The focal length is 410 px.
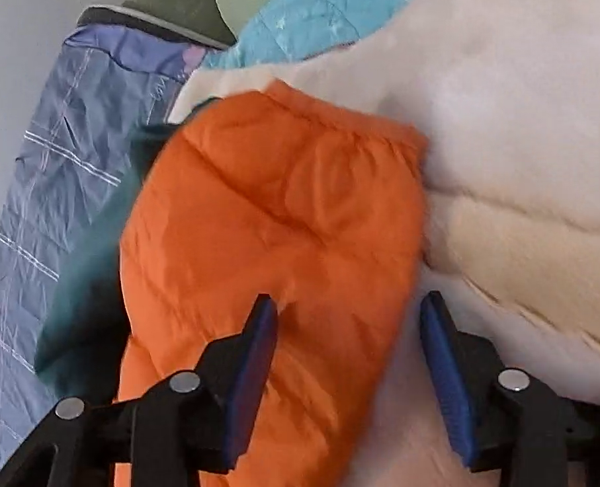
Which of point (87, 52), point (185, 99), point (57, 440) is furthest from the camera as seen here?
point (87, 52)

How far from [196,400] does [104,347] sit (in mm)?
186

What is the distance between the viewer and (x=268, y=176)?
0.14m

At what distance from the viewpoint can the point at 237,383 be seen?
0.08 meters

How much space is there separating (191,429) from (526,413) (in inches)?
2.45

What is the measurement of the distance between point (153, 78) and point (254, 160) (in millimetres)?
890

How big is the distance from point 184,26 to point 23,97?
60.0 centimetres

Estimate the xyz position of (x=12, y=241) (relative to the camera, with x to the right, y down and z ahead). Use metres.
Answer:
(-0.846, 0.021, 0.973)

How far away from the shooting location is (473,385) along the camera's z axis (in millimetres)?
73

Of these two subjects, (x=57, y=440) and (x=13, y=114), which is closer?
(x=57, y=440)

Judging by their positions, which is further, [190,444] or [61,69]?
[61,69]

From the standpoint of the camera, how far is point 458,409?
0.07 m

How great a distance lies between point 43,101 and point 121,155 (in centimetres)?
34.6

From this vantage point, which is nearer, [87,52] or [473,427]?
[473,427]

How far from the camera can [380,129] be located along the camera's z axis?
0.450 ft

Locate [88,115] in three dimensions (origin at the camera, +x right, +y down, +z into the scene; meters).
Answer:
(-0.561, -0.313, 0.922)

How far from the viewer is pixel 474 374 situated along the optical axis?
7.5cm

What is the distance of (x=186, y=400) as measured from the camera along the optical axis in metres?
0.08

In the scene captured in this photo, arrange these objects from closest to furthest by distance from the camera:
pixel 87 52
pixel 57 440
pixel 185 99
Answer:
pixel 57 440 < pixel 185 99 < pixel 87 52

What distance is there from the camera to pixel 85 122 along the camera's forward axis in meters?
0.93

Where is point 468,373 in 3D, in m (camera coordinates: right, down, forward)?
(0.034, 0.028, 0.076)

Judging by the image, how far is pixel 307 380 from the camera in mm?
112

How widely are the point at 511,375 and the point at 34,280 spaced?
1204 millimetres
